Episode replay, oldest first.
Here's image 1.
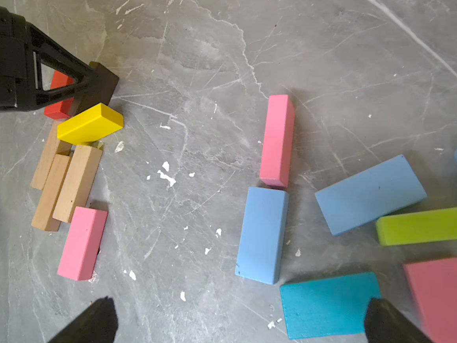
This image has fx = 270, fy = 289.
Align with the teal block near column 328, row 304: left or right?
right

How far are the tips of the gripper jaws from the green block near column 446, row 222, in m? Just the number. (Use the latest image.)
0.123

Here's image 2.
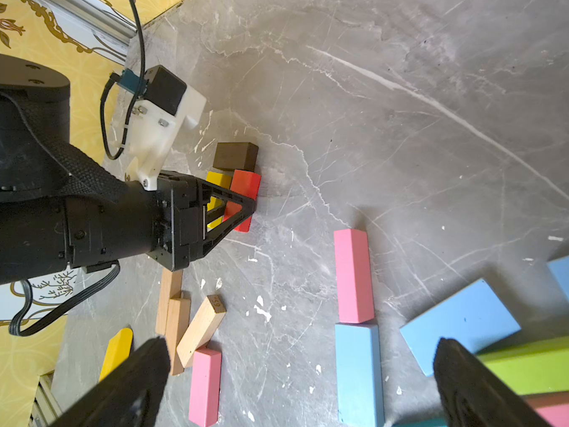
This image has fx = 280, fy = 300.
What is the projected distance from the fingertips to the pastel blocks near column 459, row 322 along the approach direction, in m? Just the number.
0.056

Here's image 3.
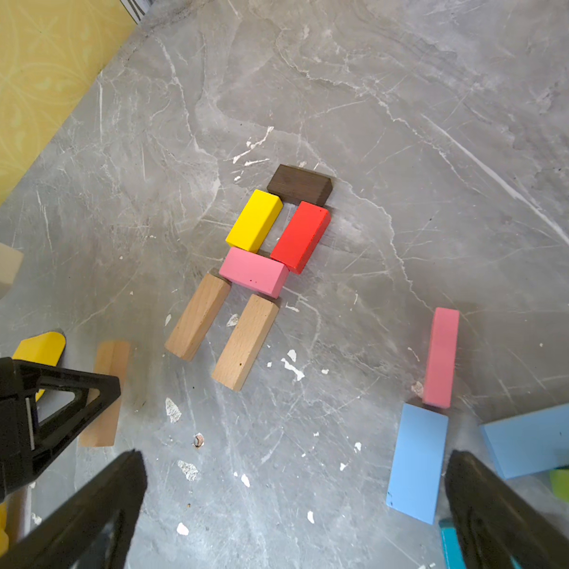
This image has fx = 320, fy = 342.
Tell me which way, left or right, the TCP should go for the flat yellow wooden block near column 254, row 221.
left

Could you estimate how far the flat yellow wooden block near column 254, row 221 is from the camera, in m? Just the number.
0.311

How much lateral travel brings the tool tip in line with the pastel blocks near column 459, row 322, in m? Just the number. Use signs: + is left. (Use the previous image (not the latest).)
-0.096

